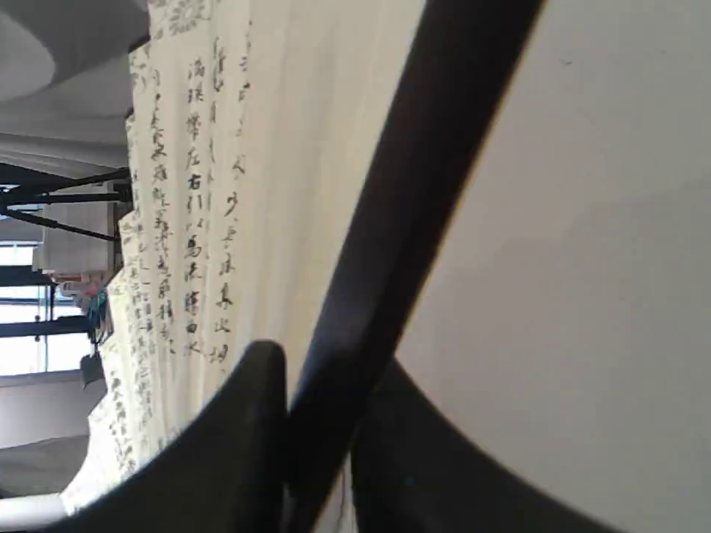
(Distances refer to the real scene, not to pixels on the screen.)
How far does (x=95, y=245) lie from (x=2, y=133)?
1.944ft

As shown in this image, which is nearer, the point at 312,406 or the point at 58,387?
the point at 312,406

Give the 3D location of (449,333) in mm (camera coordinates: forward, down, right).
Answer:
(400, 39, 54)

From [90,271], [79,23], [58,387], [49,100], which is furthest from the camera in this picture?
[58,387]

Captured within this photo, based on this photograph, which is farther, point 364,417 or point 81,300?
point 81,300

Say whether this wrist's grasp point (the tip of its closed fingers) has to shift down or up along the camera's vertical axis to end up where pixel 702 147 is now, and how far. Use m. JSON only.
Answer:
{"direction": "up", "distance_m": 0.064}

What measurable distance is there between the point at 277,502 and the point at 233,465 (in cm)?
2.7

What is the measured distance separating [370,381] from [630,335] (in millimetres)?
207

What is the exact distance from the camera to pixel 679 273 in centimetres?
24.9

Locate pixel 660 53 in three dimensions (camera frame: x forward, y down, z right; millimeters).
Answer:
(255, -79, 113)

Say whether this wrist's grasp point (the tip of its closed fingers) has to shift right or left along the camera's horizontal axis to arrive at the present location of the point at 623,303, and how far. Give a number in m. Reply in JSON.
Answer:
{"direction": "right", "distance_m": 0.111}

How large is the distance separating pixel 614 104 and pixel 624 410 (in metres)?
0.122

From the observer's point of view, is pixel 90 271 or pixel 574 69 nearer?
pixel 574 69

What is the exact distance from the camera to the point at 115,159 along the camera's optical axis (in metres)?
2.664

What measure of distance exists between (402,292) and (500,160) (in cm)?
28.0

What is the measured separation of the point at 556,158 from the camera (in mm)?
310

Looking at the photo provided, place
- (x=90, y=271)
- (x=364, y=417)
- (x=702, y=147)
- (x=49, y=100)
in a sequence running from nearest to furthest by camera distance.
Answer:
1. (x=364, y=417)
2. (x=702, y=147)
3. (x=49, y=100)
4. (x=90, y=271)

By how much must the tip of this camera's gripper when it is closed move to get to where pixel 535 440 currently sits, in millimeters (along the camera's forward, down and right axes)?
(205, 58, 90)

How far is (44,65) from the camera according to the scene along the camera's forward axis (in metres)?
2.090

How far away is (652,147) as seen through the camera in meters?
0.259

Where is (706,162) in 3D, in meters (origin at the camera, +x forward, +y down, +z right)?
(0.237, -0.036, 0.119)

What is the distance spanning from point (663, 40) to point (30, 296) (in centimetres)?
517.4

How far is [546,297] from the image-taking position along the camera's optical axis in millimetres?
320

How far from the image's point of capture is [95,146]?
8.727 ft

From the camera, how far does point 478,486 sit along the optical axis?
72mm

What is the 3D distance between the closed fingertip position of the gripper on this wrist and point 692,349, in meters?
0.174

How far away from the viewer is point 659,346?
258mm
